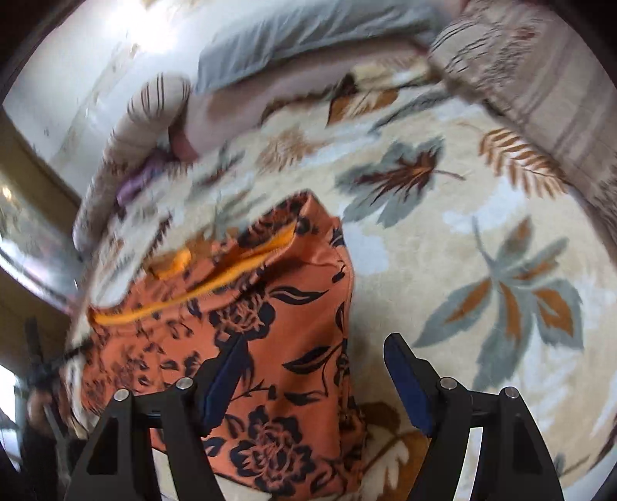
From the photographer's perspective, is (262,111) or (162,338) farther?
(262,111)

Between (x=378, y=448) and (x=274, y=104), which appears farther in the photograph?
(x=274, y=104)

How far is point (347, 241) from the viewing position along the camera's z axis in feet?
0.758

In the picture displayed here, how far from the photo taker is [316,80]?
0.393m

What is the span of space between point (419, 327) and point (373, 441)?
0.091m

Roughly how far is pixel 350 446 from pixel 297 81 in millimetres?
605

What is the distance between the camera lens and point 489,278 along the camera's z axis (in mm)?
152

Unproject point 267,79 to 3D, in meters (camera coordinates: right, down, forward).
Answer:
(-0.103, -0.438, 0.404)

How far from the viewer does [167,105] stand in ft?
1.253

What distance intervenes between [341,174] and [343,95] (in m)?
0.250

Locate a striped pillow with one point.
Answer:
(540,84)

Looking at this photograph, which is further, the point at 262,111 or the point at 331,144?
the point at 262,111

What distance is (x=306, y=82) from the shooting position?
0.399m

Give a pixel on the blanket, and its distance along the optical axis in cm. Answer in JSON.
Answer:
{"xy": [462, 231], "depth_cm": 18.2}

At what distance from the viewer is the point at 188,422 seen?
5.4 centimetres

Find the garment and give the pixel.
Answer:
[269,328]

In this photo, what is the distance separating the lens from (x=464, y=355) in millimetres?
135

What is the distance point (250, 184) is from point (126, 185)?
1.647 ft

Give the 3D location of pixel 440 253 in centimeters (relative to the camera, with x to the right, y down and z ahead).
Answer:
(11.0, -1.4, 18.2)

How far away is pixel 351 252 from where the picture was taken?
0.222 metres
